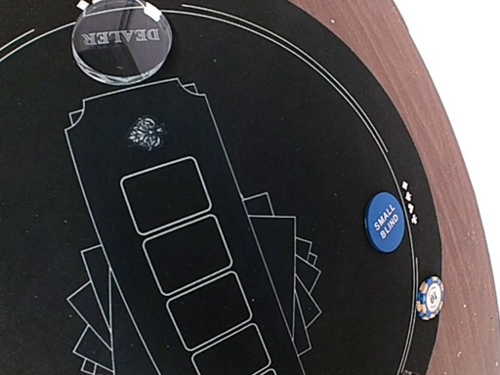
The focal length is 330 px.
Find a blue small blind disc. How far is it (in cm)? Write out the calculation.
Pixel: (385, 221)
Opposite edges: (385, 192), (385, 252)
Size in pixels = 252 − 192 = 60 px
True size ≈ 4.9 cm
Depth = focal length × true size ÷ size in pixels = 330 × 4.9 ÷ 60 = 27.0 cm
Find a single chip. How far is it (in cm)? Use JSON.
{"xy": [431, 299], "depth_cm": 27.7}
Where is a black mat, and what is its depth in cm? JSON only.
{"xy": [324, 108], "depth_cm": 23.7}
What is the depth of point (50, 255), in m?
0.148
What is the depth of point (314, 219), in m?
0.224
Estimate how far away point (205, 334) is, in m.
0.184
